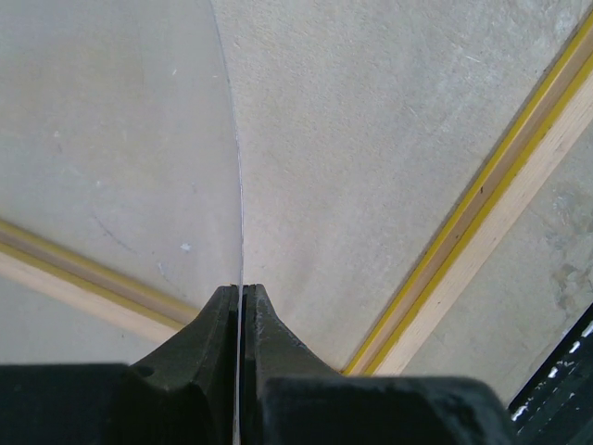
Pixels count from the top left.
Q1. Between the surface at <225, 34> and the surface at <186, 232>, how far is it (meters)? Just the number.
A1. 0.106

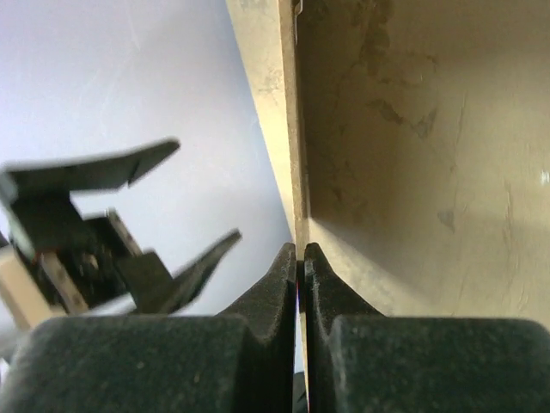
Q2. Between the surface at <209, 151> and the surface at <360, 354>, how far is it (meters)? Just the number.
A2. 0.552

